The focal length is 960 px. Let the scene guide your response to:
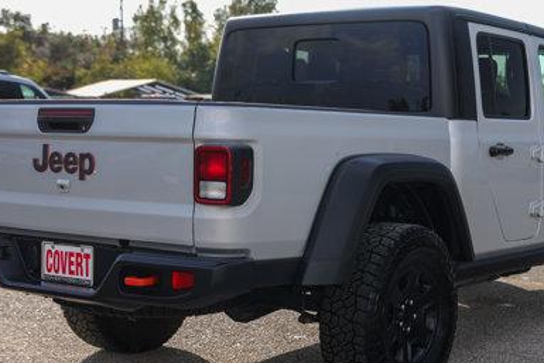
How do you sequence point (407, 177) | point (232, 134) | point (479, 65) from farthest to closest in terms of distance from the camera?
point (479, 65) > point (407, 177) > point (232, 134)

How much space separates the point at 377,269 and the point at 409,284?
325 millimetres

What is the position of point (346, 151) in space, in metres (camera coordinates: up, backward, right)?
(0.13, -4.17, 0.33)

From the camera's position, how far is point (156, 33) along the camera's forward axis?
78.1m

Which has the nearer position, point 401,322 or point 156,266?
point 156,266

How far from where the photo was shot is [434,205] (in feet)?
15.9

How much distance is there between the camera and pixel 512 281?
7825 mm

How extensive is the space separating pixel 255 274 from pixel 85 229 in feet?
2.58

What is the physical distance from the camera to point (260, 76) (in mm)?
5757

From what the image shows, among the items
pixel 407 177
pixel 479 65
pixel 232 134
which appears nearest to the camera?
pixel 232 134

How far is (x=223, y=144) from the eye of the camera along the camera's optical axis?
3.70 m

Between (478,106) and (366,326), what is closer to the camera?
(366,326)

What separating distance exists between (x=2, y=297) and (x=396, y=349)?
352 centimetres

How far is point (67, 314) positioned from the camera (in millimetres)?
5179

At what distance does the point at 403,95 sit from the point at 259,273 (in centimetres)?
166

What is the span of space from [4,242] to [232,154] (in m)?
1.32

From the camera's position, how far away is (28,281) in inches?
168

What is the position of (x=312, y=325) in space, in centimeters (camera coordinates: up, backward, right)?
(-93, -618, 27)

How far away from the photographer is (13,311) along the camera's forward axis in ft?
21.2

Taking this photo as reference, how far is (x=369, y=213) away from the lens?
4.16 m

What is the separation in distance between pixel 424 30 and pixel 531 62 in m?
1.02

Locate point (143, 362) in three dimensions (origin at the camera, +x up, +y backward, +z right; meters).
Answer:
(-0.99, -5.27, -0.70)

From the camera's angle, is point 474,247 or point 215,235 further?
point 474,247
